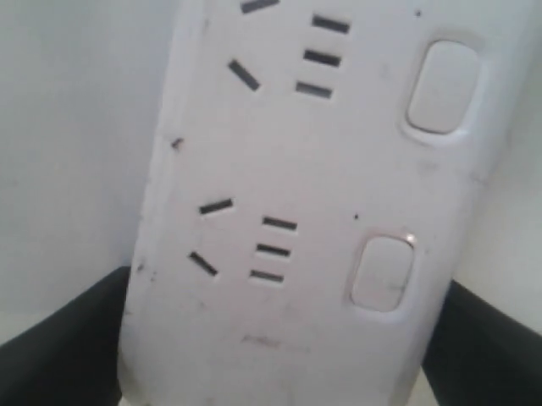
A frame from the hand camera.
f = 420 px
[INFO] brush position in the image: Not visible.
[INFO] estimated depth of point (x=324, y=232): 8.0 cm.
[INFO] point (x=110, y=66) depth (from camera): 11.3 cm.
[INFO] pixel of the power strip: (x=296, y=169)
